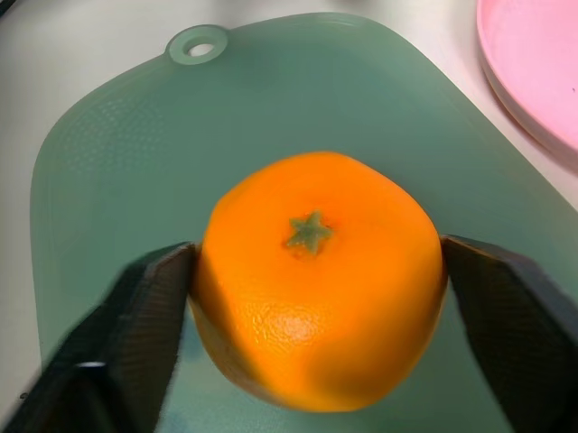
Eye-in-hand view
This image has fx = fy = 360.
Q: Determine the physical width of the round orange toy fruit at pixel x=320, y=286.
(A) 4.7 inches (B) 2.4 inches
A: B
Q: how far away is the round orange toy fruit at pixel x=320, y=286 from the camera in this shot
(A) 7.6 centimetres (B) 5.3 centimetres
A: A
